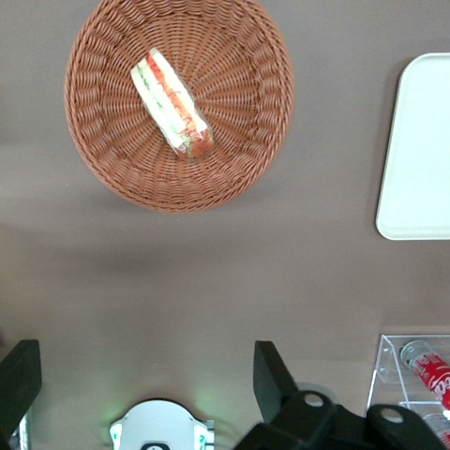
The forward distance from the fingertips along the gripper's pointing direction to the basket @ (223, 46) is 36.1 centimetres.
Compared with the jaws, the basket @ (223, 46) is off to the right.
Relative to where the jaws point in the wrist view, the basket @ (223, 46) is 24.0 centimetres up.
